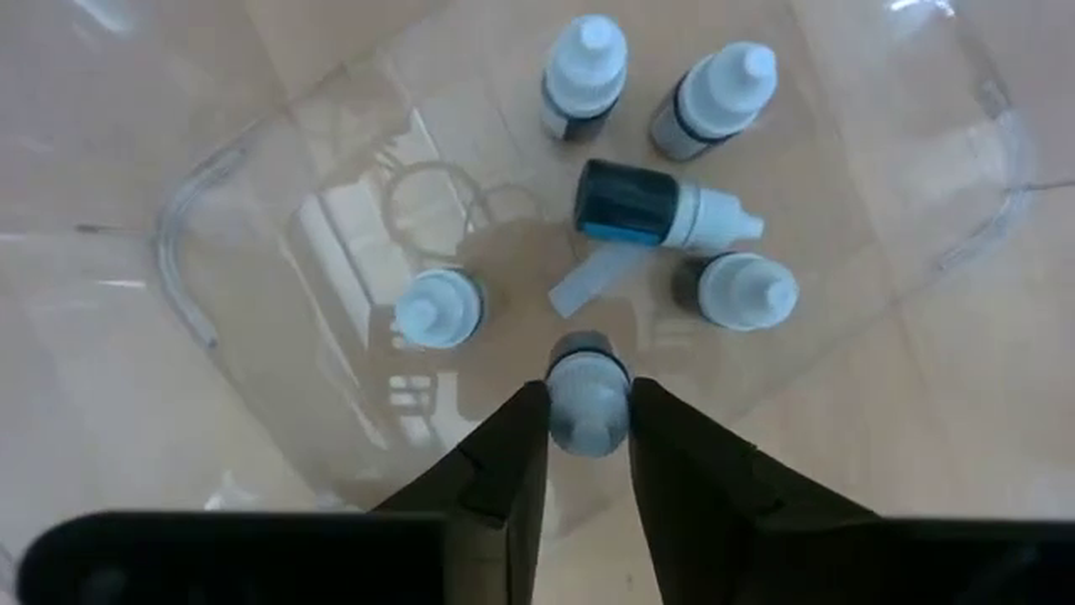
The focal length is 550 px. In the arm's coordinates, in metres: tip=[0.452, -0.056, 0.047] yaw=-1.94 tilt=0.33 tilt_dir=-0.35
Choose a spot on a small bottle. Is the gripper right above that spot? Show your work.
Small bottle: at (587, 404)
Where the gripper would land: (592, 404)
Gap right in the picture: about -0.002 m
Gap up in the picture: about 0.003 m
Picture right, in the arm's axes = (cos(yaw), sin(yaw)) = (cos(-1.94), sin(-1.94)) = (-0.361, -0.933)
Picture up, in the arm's axes = (-sin(yaw), cos(yaw)) = (0.933, -0.361)
Move = gap right * picture right + gap up * picture up = -0.002 * (-0.361, -0.933) + 0.003 * (0.933, -0.361) = (0.004, 0.001) m
New position = tip + move = (0.452, -0.056) + (0.004, 0.001) = (0.456, -0.055) m
Distance to move = sqrt(0.004^2 + 0.001^2) = 0.004 m
Lined up (within 0.02 m)? 0.004 < 0.02, so yes
